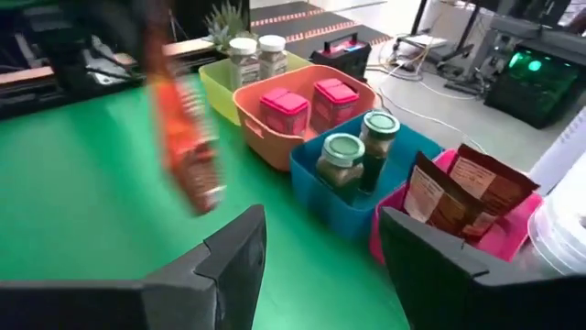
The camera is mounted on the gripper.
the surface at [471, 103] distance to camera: 2333 mm
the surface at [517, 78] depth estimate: 2133 mm
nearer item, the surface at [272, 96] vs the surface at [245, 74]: the surface at [272, 96]
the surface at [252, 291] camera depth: 85 mm
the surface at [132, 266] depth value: 318 mm
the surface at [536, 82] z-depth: 2047 mm
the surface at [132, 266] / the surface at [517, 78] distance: 2648 mm
